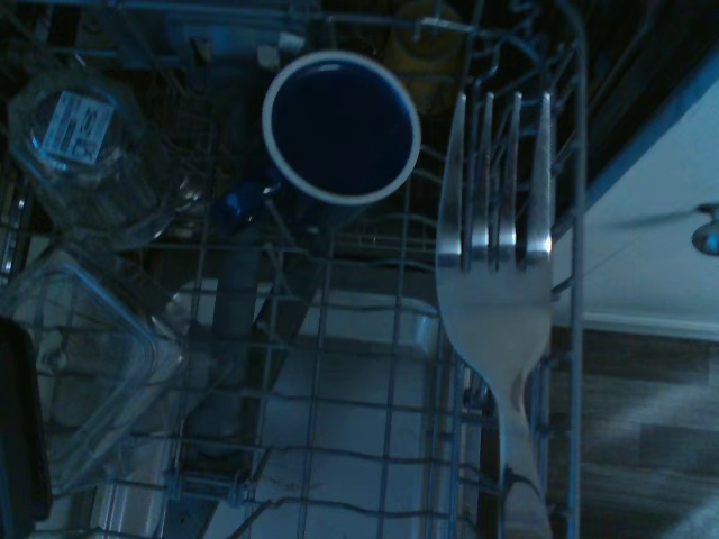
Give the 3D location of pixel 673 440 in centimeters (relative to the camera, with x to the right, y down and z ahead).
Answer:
(49.2, 27.1, 109.7)

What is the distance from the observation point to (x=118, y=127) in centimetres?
33.9

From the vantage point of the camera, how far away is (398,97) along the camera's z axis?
0.358m

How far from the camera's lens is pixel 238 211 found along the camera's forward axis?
35.3cm

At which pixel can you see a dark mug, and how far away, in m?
(340, 127), 0.363 m

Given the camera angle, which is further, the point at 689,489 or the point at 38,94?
the point at 689,489

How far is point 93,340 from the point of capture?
36.1 cm

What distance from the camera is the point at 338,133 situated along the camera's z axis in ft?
1.191

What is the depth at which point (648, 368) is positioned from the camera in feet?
3.684

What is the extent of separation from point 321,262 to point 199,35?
15.9 centimetres

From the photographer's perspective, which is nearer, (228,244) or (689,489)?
(228,244)

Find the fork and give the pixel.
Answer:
(498, 258)

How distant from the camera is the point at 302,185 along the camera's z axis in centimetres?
34.1

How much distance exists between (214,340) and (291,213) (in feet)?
0.335

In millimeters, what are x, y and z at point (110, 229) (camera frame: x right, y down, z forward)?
(-152, -26, 400)

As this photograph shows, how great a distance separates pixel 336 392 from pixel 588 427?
1.757ft

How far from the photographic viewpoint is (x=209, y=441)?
0.424 metres

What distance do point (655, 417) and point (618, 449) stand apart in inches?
3.21
